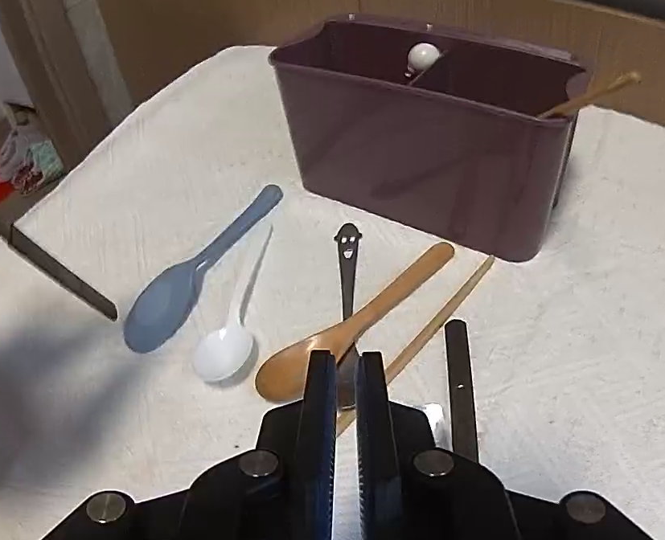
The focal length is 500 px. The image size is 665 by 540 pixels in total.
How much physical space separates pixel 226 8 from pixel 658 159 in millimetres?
523

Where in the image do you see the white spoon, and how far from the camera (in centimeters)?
(229, 347), 27.0 centimeters

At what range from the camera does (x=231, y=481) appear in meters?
0.075

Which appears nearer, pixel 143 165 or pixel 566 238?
pixel 566 238

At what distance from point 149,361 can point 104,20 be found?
2.263 ft

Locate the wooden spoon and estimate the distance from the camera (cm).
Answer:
(350, 331), 26.9 cm

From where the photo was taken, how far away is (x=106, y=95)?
77.3cm

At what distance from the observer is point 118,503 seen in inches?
2.71

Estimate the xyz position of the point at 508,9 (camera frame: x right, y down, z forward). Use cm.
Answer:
(15.9, -23.5, 38.3)

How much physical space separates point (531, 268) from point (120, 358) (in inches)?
10.13

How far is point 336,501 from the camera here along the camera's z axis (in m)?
0.213

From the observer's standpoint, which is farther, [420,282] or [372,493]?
[420,282]

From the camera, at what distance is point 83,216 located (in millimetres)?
379

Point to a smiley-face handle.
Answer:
[347, 255]

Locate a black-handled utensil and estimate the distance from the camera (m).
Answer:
[460,383], 0.242 m

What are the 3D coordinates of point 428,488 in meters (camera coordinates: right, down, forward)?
(0.015, 0.036, 0.075)

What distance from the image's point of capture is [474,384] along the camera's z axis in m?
0.242

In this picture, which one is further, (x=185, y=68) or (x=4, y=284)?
(x=185, y=68)

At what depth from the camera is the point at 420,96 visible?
24.4 cm

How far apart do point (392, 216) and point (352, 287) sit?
0.061 meters

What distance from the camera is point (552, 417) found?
222mm

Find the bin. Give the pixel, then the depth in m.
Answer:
(422,158), 0.275 m
